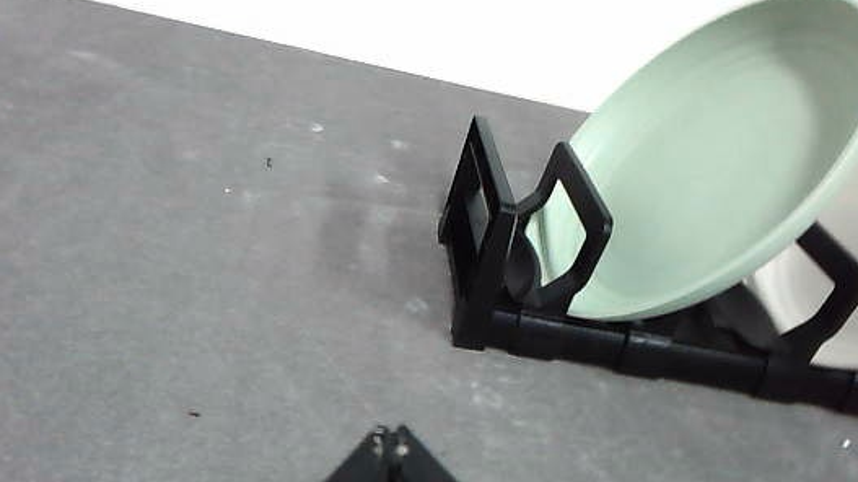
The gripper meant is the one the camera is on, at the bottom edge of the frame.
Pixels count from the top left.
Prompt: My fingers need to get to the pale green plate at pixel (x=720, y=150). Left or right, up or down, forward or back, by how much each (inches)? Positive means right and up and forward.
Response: 6.7, 0.4, 11.1

